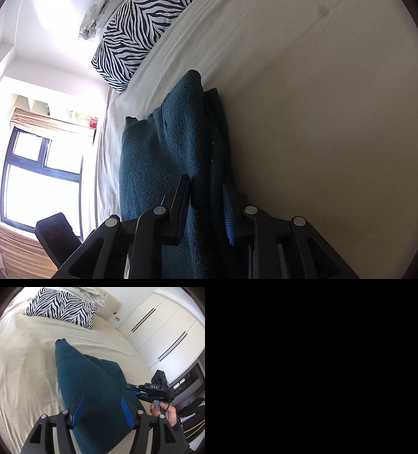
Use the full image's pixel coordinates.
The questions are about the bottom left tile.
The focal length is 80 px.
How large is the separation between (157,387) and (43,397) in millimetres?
289

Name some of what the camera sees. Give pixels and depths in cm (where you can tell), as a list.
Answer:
- teal sweater (89, 384): 15.5 cm
- bed (28, 364)

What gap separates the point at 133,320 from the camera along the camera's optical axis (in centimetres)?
170.9

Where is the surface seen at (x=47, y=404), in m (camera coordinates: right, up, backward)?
(-0.115, -0.060, -0.127)

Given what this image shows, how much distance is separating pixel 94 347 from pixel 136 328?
1.965 meters

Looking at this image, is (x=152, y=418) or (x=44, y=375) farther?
(x=44, y=375)

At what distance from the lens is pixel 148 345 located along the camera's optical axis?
1495mm

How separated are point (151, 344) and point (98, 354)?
168.1 cm

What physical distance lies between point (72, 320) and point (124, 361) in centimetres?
46.6

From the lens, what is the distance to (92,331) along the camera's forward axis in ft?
1.642

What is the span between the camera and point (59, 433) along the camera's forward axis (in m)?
0.043

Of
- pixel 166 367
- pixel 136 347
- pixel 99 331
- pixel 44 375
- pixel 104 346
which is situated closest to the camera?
pixel 44 375

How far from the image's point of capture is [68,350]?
0.183 m

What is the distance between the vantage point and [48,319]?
11.84 inches

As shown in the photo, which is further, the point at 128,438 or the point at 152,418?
the point at 128,438

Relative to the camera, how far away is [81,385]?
145mm

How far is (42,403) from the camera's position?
0.395 feet

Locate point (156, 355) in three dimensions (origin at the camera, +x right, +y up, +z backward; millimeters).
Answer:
(1168, 446, -1374)
